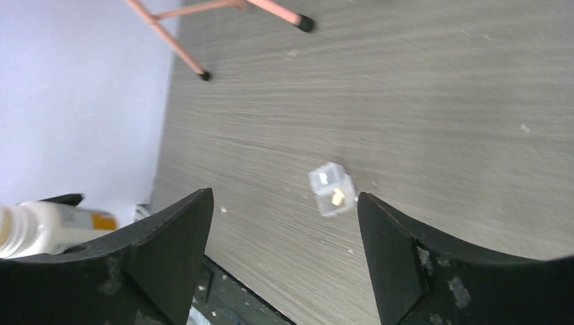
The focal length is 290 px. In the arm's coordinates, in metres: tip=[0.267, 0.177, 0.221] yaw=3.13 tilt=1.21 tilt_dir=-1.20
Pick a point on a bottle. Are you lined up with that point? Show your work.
Bottle: pixel (45, 227)
Spot straight below the gripper: (427, 205)
Error right in the image ≈ -0.190 m
Error up in the image ≈ -0.020 m
Image right, in the arm's axes = (cos(yaw), sin(yaw)) = (cos(3.13), sin(3.13)) = (-1.000, 0.012)
Image up, in the arm's axes = (-sin(yaw), cos(yaw)) = (-0.012, -1.000)
Move = error right × image right + error up × image up = -0.190 × (-1.000, 0.012) + (-0.020) × (-0.012, -1.000) = (0.190, 0.018) m
Goal = tip + move = (0.267, 0.177) + (0.190, 0.018) = (0.457, 0.195) m
Distance to move = √(0.190² + 0.018²) = 0.191 m
Lined up (within 0.02 m)? 0.191 ≥ 0.02, so no
